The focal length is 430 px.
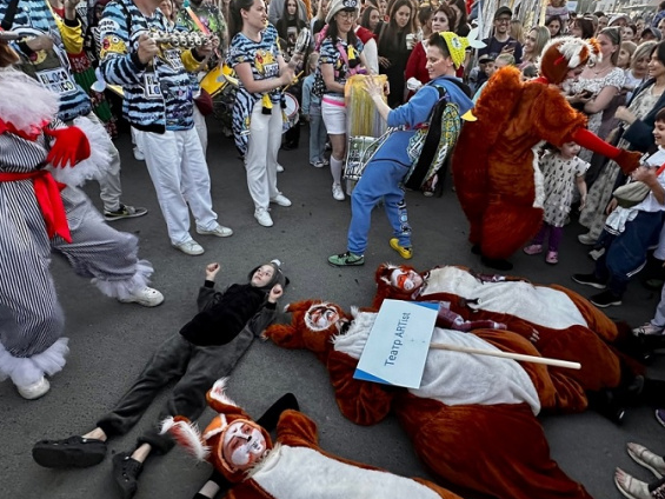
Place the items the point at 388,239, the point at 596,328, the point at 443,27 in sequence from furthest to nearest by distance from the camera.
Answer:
the point at 443,27 > the point at 388,239 > the point at 596,328

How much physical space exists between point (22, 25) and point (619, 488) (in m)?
4.70

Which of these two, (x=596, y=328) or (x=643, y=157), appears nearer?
(x=596, y=328)

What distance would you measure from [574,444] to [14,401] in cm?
305

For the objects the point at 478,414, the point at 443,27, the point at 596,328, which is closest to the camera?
the point at 478,414

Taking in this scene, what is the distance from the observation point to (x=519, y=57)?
558 cm

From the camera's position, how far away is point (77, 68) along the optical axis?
4978mm

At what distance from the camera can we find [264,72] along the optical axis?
3.63 metres

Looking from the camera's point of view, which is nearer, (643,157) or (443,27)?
(643,157)

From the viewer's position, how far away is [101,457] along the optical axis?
214 cm

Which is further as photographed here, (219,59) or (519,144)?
(219,59)

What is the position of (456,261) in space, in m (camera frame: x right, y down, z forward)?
(1.13, 0.11, 3.80)

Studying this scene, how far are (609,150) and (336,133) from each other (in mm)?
2625

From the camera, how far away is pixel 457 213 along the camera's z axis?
468 cm

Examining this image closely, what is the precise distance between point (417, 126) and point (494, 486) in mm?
2419

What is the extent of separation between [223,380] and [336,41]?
361 centimetres

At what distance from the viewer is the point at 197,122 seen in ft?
12.7

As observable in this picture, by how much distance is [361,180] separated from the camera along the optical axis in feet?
11.3

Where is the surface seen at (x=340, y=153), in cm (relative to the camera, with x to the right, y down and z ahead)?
(11, -107, 475)

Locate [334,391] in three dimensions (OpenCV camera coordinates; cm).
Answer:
(2, 84, 253)

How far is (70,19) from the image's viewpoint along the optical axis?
5018 millimetres

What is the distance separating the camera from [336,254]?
389cm

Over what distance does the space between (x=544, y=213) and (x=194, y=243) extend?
10.1 feet
